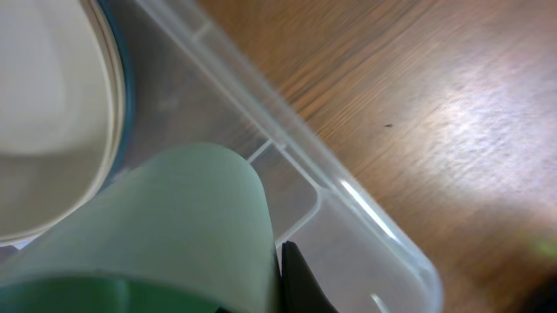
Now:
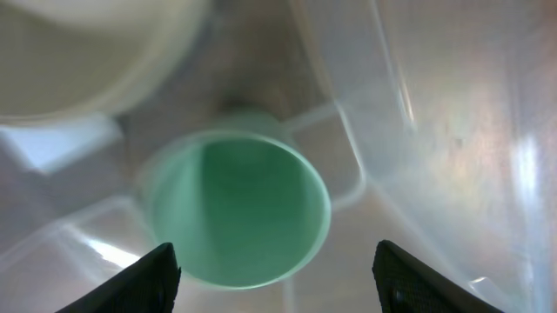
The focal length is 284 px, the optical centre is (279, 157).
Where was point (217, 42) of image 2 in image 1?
[166, 123]
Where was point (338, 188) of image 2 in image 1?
[308, 200]
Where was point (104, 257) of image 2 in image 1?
out of view
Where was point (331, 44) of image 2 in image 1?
[251, 92]
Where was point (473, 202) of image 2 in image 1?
[429, 170]
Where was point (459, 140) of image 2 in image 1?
[390, 124]
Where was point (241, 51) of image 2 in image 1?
[187, 123]
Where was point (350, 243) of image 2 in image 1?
[341, 244]
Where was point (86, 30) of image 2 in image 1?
[71, 150]
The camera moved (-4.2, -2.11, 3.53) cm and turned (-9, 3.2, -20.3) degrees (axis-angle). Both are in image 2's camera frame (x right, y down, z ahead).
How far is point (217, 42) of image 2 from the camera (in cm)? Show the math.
In image 1: (166, 123)
Lens distortion: small
Without the rotation = (166, 123) rotated by (9, -3.2, 20.3) degrees = (171, 33)
Parallax in x = 171 - 217 = -46 px
Pixels from centre = 171 - 279 = -108 px
Depth = (focal length · move right - pixels from centre · move ahead) / parallax = (284 · (-4.2) - (-108) · 3.53) / (-46) = (-1192.8 - (-381.24)) / (-46) = -811.56 / (-46) = 17.6 cm
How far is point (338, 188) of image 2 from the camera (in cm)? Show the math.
In image 1: (308, 200)
Lens distortion: small
Without the rotation = (308, 200) rotated by (9, -3.2, 20.3) degrees = (283, 160)
Parallax in x = 283 - 338 = -55 px
Pixels from centre = 283 - 279 = 4 px
Depth = (focal length · move right - pixels from centre · move ahead) / parallax = (284 · (-4.2) - 4 · 3.53) / (-55) = (-1192.8 - 14.12) / (-55) = -1206.92 / (-55) = 21.9 cm
